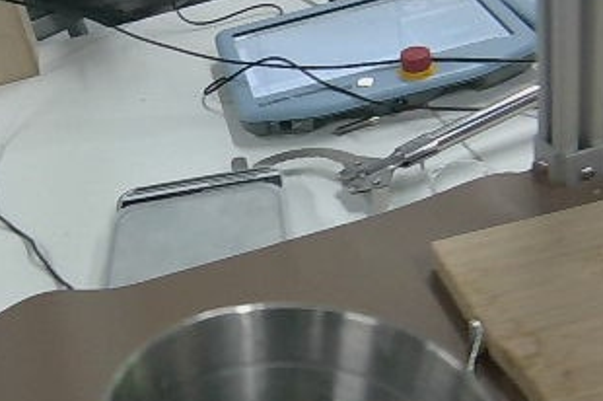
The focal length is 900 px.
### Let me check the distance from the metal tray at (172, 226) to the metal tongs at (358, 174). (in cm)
Approx. 16.5 centimetres.

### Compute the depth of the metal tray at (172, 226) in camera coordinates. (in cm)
Approx. 70.7 centimetres.

